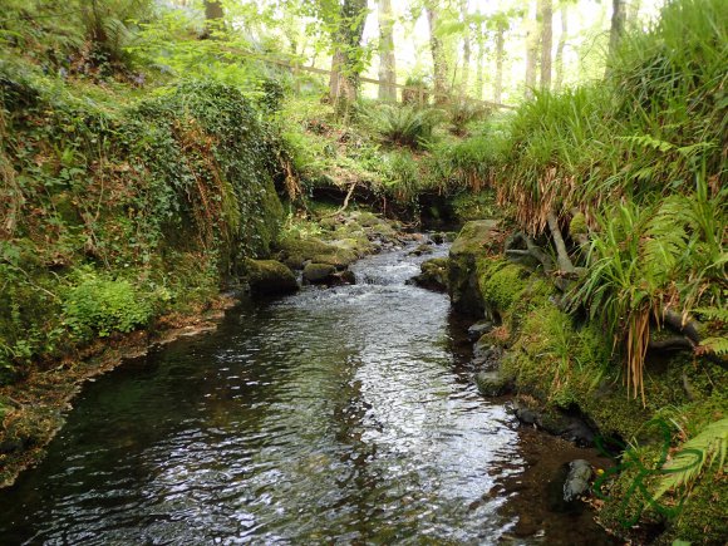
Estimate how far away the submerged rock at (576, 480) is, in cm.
297.9
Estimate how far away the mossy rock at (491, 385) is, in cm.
446.5
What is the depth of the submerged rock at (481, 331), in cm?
604.1
